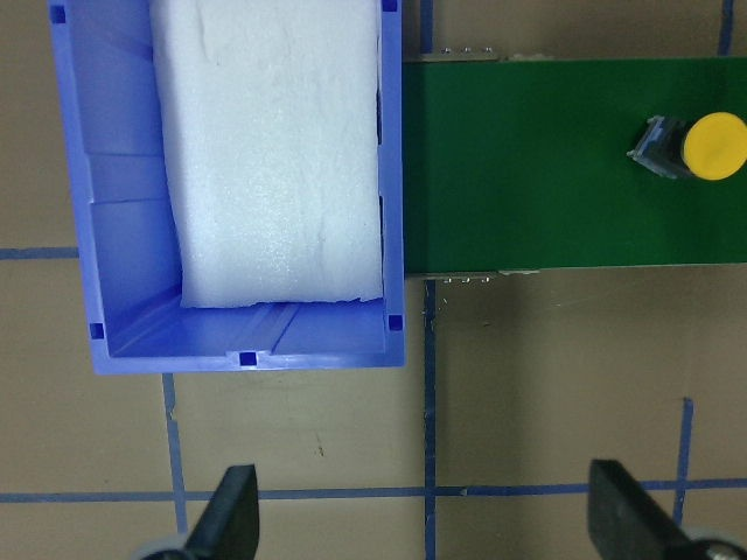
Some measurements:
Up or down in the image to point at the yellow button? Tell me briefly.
Up, in the camera frame.
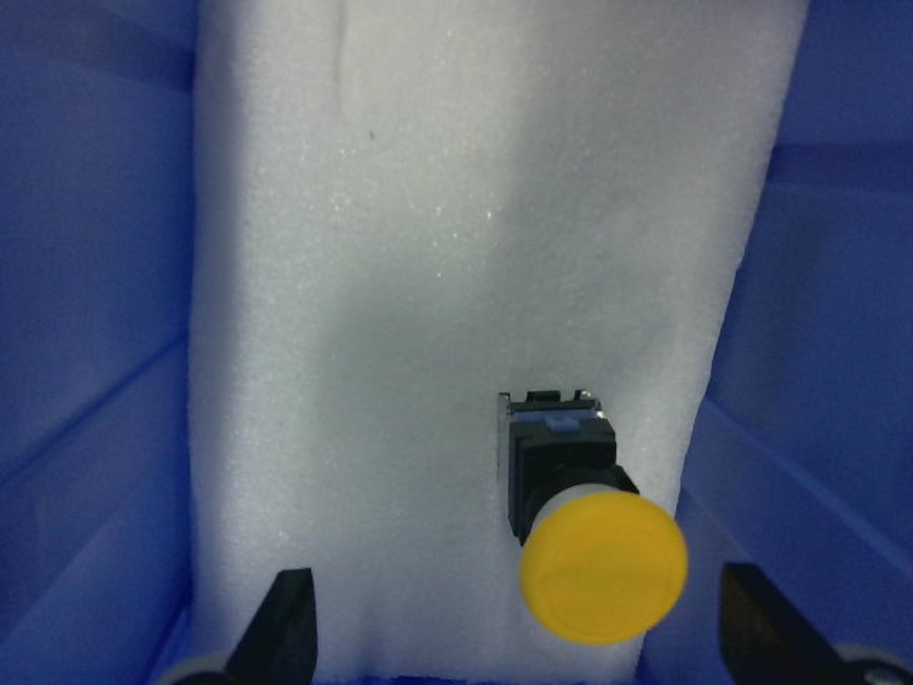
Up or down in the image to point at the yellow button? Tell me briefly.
Up, in the camera frame.
